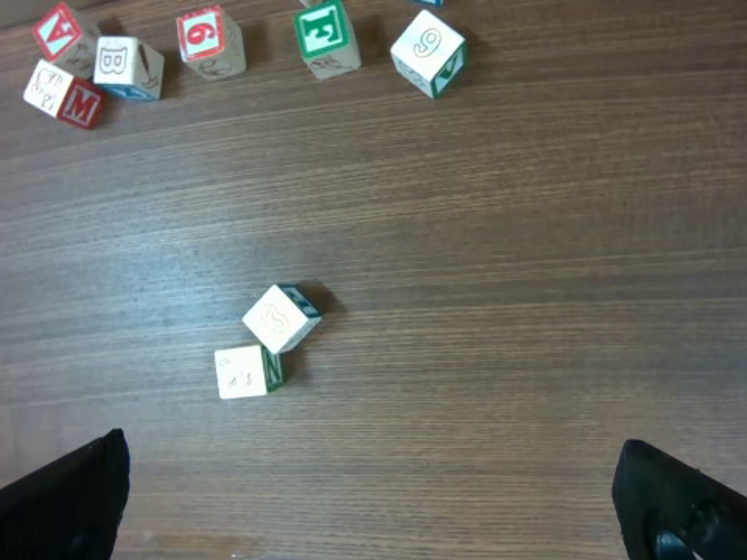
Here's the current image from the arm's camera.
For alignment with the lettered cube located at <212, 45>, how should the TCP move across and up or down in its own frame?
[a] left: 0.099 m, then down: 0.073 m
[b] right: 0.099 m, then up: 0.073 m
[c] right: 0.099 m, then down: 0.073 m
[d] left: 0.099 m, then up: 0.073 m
[d] left: 0.099 m, then up: 0.073 m
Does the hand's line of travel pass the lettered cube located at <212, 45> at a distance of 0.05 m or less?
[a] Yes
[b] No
[b] No
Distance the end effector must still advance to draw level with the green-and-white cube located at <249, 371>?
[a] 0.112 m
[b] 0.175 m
[b] 0.175 m
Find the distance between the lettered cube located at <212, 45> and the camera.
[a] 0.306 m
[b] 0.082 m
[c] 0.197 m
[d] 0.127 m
[a] 0.306 m
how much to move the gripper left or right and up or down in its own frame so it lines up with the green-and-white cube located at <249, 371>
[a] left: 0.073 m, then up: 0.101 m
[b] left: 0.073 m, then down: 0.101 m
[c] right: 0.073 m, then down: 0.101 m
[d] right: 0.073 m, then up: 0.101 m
[b] left: 0.073 m, then down: 0.101 m
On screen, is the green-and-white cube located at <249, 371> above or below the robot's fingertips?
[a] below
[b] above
[b] above
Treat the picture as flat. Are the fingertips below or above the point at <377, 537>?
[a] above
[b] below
[a] above
